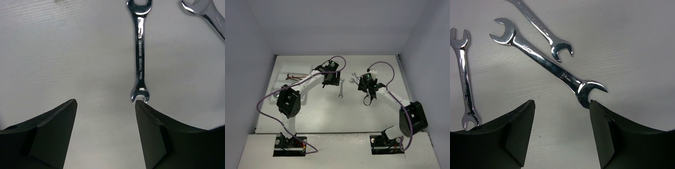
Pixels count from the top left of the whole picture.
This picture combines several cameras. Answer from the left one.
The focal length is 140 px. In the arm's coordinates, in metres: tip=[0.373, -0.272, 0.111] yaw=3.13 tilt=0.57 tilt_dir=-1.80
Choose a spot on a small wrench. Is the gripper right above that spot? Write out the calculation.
Small wrench: pixel (139, 52)
Where the gripper would land: (101, 79)
Error right in the picture ≈ 0.063 m
Error up in the picture ≈ 0.045 m
Picture right, in the arm's axes = (cos(yaw), sin(yaw)) = (cos(3.13), sin(3.13)) = (-1.000, 0.012)
Picture up, in the arm's axes = (-sin(yaw), cos(yaw)) = (-0.012, -1.000)
Move = error right * picture right + error up * picture up = 0.063 * (-1.000, 0.012) + 0.045 * (-0.012, -1.000) = (-0.064, -0.044) m
Target = tip + move = (0.373, -0.272) + (-0.064, -0.044) = (0.309, -0.316) m
Distance to move = sqrt((-0.064)^2 + (-0.044)^2) = 0.078 m
Lined up (within 0.02 m)? 0.078 >= 0.02, so no
